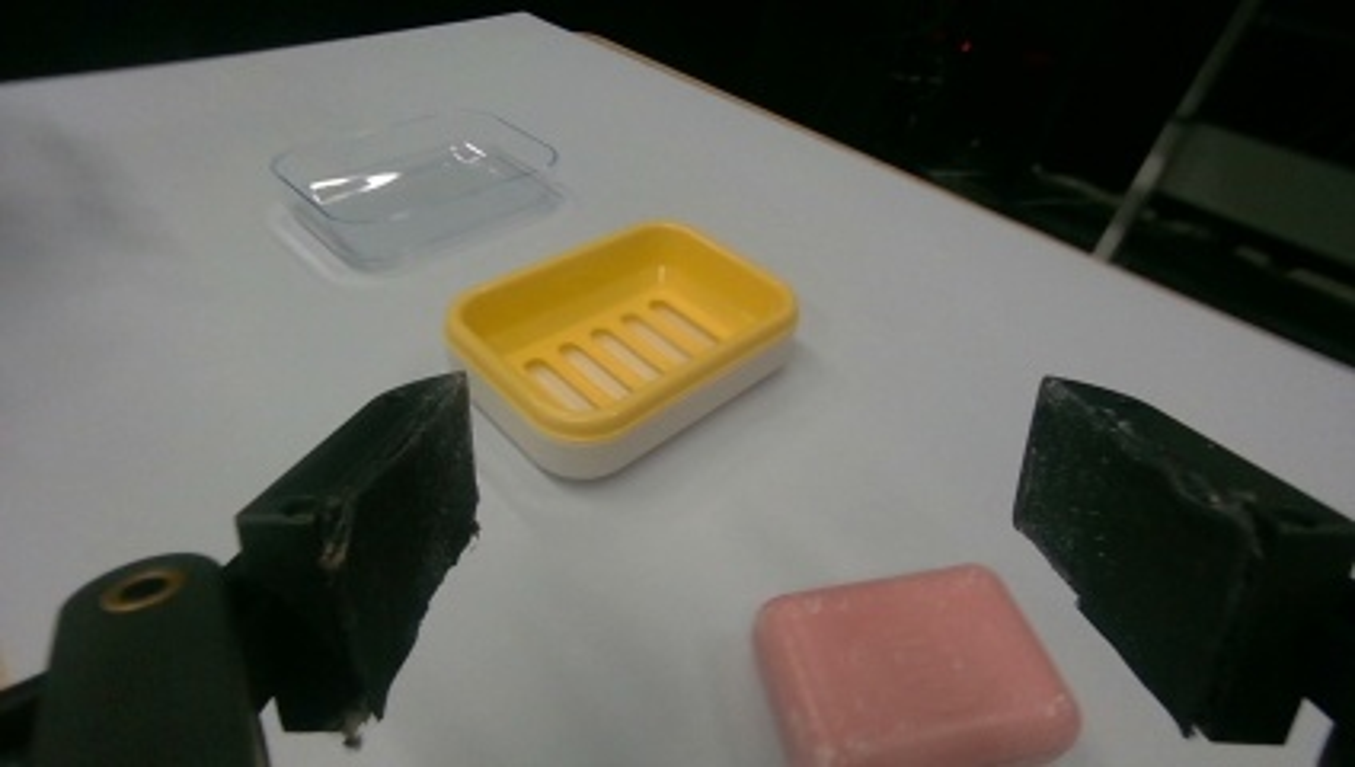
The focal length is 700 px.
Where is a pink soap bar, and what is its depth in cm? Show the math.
Location: (909, 675)
Edges: (771, 702), (1046, 657)
Size in pixels = sqrt((1046 - 771)^2 + (702 - 657)^2) = 279 px
True size: about 7.6 cm
Depth = focal length * true size / size in pixels = 700 * 7.6 / 279 = 19.1 cm
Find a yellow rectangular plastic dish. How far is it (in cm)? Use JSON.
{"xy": [618, 337], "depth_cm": 30.0}
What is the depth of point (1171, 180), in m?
1.539
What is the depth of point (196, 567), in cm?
6.2
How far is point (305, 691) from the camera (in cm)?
6.5
